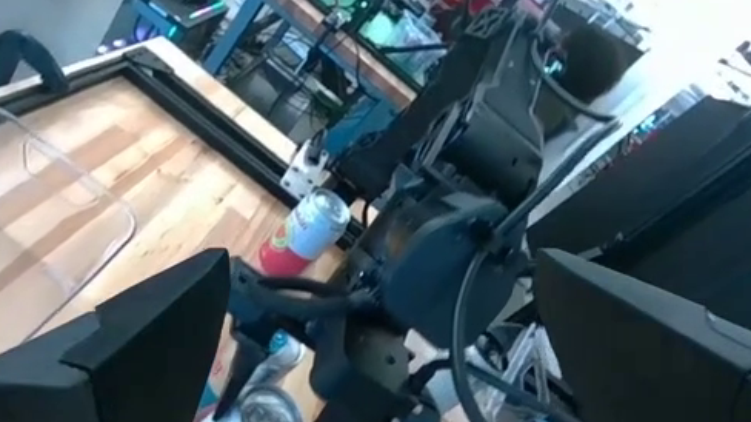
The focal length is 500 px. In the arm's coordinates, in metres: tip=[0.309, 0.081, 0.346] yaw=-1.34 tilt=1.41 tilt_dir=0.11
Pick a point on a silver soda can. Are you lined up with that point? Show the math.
Silver soda can: pixel (287, 350)
Going straight down, the gripper lands: below the image
Offset right in the image: about 0.092 m
Offset up in the image: about 0.174 m
Image right, in the arm's axes = (cos(yaw), sin(yaw)) = (cos(-1.34), sin(-1.34)) = (0.229, -0.973)
Image up, in the arm's axes = (-sin(yaw), cos(yaw)) = (0.973, 0.229)
Move = offset right * image right + offset up * image up = 0.092 * (0.229, -0.973) + 0.174 * (0.973, 0.229) = (0.190, -0.050) m
Target = tip + move = (0.309, 0.081) + (0.190, -0.050) = (0.499, 0.031) m
Distance to move = sqrt(0.190^2 + (-0.050)^2) = 0.196 m
Lined up (within 0.02 m)? 0.196 >= 0.02, so no
